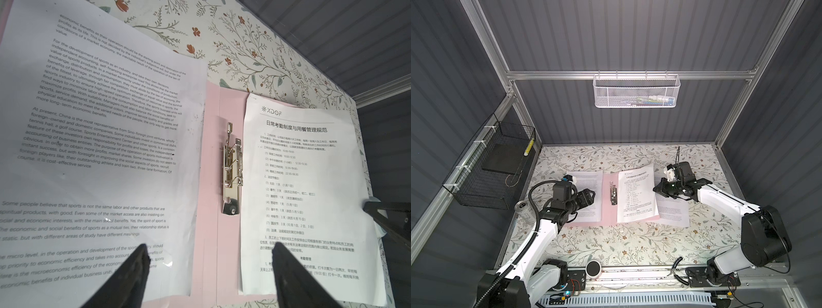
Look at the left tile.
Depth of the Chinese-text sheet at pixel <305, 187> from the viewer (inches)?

It's 12.1 inches away.

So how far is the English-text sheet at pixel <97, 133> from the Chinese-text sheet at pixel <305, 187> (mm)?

About 330 millimetres, straight-line.

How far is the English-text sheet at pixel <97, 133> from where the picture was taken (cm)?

It's about 19.4 centimetres away.

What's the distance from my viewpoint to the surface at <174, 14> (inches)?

Estimated at 11.4 inches.

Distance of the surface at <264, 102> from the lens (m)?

Looks like 0.354 metres.

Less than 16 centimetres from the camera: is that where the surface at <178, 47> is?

nope

